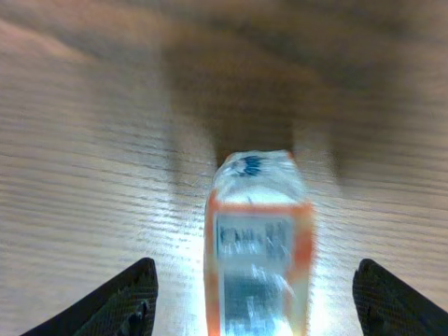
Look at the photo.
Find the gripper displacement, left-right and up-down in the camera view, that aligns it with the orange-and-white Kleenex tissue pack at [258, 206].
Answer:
right by 0.2cm, up by 2.9cm
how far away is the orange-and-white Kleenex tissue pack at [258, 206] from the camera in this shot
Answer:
7.7cm
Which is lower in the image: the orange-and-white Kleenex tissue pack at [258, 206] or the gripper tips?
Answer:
the gripper tips
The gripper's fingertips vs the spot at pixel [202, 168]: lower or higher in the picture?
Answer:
lower
